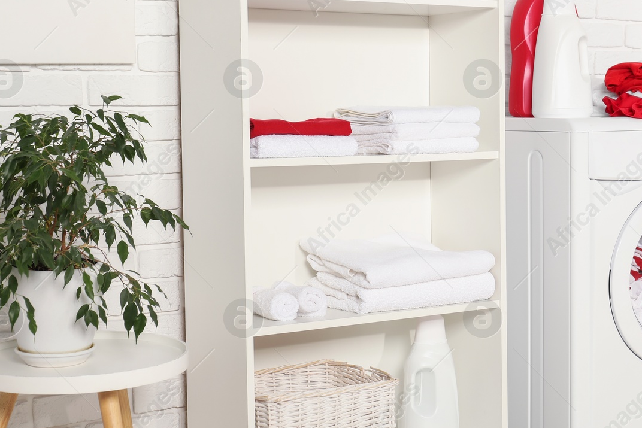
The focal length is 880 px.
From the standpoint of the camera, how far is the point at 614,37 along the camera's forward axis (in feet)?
8.49

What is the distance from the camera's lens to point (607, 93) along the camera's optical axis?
228 cm

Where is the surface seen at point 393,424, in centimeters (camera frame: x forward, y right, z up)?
(196, 16, -47)

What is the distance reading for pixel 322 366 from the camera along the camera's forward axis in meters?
2.11

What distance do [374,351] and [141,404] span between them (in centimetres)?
59

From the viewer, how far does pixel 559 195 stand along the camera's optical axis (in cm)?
200

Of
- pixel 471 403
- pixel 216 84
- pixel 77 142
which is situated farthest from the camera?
pixel 471 403

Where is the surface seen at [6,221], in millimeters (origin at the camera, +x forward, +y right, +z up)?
(1506, -527, -13)

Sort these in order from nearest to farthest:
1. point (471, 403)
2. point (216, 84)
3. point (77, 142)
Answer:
point (77, 142) < point (216, 84) < point (471, 403)

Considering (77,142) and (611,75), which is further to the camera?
(611,75)

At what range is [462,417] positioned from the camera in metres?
2.16

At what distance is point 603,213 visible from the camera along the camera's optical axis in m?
1.98

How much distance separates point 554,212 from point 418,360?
47 centimetres

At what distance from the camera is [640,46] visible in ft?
8.68

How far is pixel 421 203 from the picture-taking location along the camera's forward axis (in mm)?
2275

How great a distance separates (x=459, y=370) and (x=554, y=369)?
244 mm

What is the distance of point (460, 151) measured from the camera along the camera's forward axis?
77.6 inches

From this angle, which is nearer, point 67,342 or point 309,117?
point 67,342

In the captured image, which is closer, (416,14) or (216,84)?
(216,84)

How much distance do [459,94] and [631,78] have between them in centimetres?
44

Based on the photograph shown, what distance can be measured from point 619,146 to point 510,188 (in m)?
0.29

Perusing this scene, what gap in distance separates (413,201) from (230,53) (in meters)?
0.73

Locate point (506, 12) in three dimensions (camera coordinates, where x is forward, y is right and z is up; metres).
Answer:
(2.41, 0.52, 0.56)
